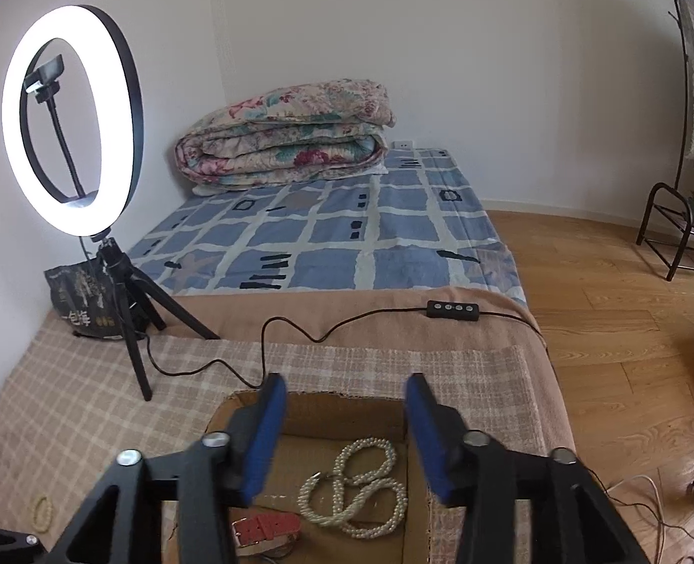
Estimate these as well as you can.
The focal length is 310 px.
- What's the length of the vector from the surface at (x=510, y=388) to the surface at (x=571, y=398)?
- 49.6 cm
- Find the distance between the surface at (x=571, y=398) and the camera.
- 55.5 cm
- Let me know the depth of the surface at (x=270, y=317).
- 41.3 cm
- distance the surface at (x=270, y=317) and the surface at (x=454, y=231)
- 40.4 cm
